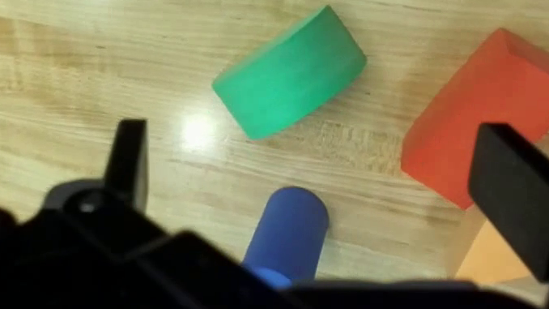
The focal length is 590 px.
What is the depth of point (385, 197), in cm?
33.9
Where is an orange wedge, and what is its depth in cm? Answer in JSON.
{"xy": [493, 256], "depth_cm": 28.5}
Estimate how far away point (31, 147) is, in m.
0.426
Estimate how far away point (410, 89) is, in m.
0.311
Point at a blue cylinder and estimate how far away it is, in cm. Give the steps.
Location: (290, 233)
Edge pixels: (257, 224), (321, 250)
Apparent size = sqrt((321 - 257)^2 + (250 - 224)^2) = 69 px
True size: about 3.7 cm
Distance from the camera = focal length * true size / apparent size = 590 * 3.7 / 69 = 31.6 cm
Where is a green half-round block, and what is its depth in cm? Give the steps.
Location: (290, 75)
Edge pixels: (232, 115), (352, 36)
Apparent size = sqrt((352 - 232)^2 + (115 - 36)^2) = 144 px
True size: about 7.5 cm
Distance from the camera = focal length * true size / apparent size = 590 * 7.5 / 144 = 30.7 cm
